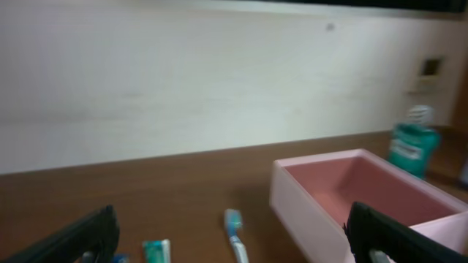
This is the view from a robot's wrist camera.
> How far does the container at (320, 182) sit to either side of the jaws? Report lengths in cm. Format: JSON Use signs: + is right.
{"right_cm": 17.1}
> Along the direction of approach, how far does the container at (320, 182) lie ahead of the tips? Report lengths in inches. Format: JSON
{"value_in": 12.1}
